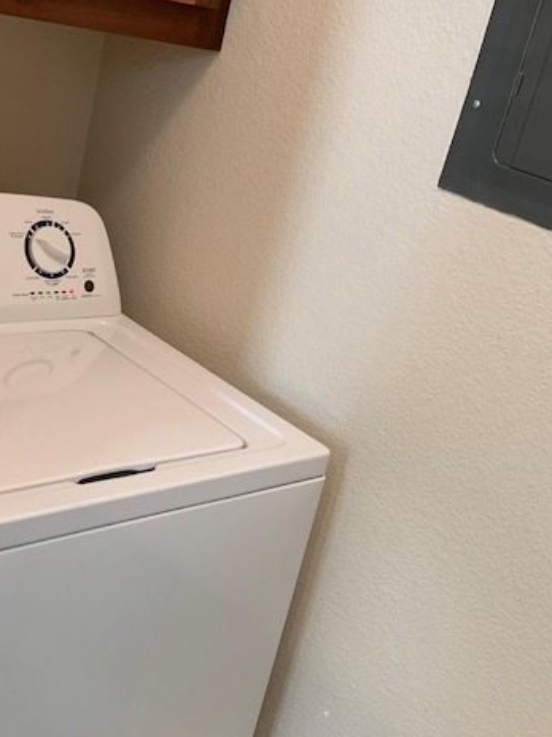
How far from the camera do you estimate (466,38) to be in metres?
1.16

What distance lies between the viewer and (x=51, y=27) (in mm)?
1582

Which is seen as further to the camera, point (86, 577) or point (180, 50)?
point (180, 50)

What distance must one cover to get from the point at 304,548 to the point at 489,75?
0.63 meters

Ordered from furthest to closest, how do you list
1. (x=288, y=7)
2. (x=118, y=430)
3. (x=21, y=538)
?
(x=288, y=7), (x=118, y=430), (x=21, y=538)

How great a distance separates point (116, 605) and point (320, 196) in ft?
1.97

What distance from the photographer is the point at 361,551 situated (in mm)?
1349

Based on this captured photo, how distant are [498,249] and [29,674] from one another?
70cm

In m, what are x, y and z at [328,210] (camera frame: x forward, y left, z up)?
(1.33, -0.07, 0.21)

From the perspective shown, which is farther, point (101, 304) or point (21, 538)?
point (101, 304)

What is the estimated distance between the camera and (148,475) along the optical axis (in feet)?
3.52

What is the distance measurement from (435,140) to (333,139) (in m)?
0.16

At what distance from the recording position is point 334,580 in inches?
54.8

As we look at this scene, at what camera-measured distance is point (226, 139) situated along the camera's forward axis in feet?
4.80

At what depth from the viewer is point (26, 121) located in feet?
5.31

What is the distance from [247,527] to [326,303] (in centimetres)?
33

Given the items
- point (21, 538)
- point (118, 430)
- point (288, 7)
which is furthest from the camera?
point (288, 7)

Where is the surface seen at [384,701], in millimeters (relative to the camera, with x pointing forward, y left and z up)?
(1350, -144, -443)

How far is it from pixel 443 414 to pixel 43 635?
0.54 meters

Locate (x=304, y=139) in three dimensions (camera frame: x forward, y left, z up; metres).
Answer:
(1.35, -0.04, 0.31)

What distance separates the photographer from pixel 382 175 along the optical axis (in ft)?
4.14

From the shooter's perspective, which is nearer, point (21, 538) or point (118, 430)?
point (21, 538)
